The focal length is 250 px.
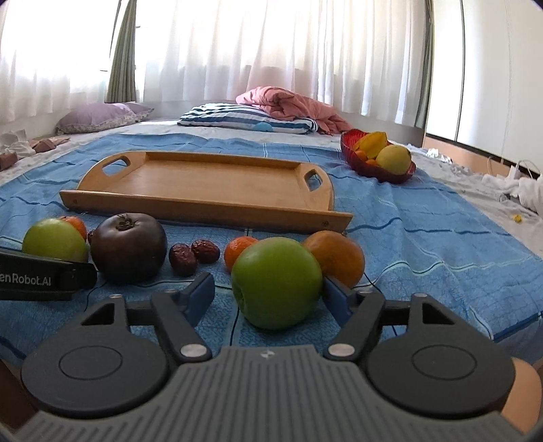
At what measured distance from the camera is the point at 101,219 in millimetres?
253

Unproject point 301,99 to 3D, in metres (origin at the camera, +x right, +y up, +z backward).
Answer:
(0.184, 0.649, -1.295)

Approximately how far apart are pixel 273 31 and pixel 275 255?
1.851m

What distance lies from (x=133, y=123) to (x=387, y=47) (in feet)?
6.150

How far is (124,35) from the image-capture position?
3.992 feet

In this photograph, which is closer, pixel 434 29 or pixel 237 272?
pixel 237 272

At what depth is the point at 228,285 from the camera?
18.2 centimetres

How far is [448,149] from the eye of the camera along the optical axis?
1.241 metres

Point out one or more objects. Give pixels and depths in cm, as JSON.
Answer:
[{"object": "orange", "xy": [336, 257], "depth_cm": 17.0}, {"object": "red bowl", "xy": [377, 170], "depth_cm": 54.4}]

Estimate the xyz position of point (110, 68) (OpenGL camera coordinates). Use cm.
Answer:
(-108.9, 102.0, -127.8)

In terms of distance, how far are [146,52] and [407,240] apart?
2.002m

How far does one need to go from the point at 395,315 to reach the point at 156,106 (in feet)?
6.464

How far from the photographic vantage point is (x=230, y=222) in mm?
275

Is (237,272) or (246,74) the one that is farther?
(246,74)

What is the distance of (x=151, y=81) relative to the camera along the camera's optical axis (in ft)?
5.067

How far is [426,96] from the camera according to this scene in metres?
1.492

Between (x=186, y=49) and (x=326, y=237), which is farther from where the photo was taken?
(x=186, y=49)

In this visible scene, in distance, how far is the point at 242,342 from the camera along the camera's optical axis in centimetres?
13.6
